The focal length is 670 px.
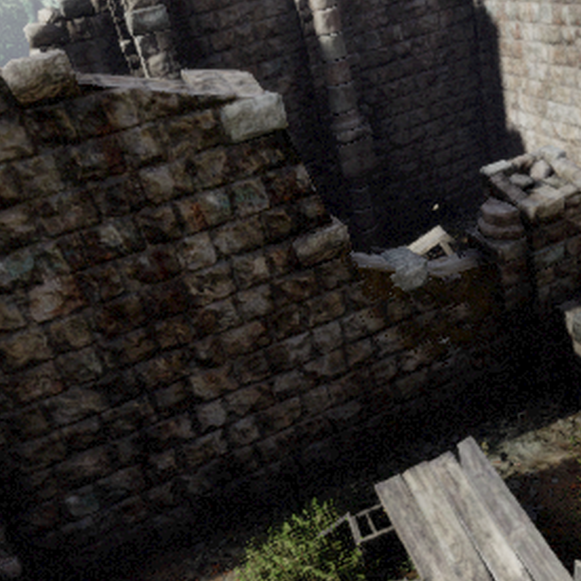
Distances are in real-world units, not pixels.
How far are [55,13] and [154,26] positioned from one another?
2214mm

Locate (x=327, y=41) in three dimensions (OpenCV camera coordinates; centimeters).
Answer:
(102, -630, 1694)

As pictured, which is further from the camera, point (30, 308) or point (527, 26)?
point (527, 26)

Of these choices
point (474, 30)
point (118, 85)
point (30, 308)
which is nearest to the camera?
point (118, 85)

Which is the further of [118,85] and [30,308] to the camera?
[30,308]

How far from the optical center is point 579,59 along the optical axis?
14734 mm

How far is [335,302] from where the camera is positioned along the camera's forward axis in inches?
380

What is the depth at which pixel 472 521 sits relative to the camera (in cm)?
811

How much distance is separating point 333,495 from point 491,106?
13340mm

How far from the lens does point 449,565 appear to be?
7889mm

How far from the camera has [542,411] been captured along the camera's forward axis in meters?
10.6

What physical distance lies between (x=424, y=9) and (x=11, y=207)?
1360 centimetres

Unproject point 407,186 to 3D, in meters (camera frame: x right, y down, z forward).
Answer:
(3.56, -3.12, 19.68)

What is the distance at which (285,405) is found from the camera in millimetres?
10052

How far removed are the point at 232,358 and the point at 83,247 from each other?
8.00ft

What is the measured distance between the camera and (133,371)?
30.1 feet

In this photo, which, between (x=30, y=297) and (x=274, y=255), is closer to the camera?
(x=30, y=297)

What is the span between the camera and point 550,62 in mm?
15831

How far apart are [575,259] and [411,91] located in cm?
994

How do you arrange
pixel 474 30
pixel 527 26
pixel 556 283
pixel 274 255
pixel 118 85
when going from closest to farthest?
1. pixel 118 85
2. pixel 274 255
3. pixel 556 283
4. pixel 527 26
5. pixel 474 30

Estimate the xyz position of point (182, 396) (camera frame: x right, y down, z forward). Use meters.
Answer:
(-1.38, 1.43, 9.52)

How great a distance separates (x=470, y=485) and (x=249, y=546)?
3040mm

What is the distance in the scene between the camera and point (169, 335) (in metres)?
9.14
